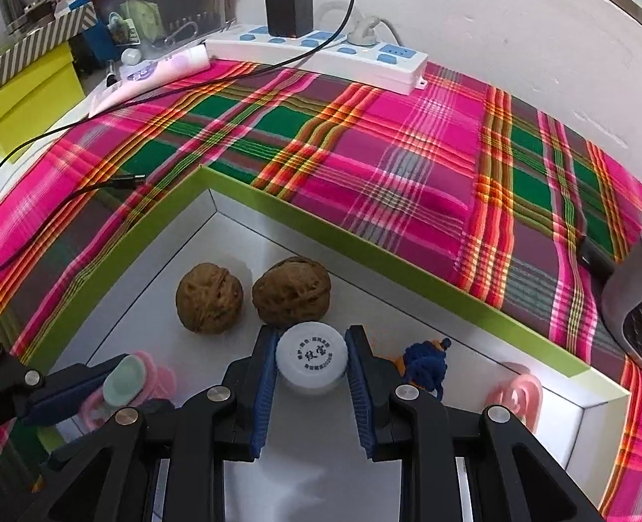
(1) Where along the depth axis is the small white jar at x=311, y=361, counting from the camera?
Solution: 0.106 m
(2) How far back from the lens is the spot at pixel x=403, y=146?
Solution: 0.204 m
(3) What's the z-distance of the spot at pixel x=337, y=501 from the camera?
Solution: 0.094 m
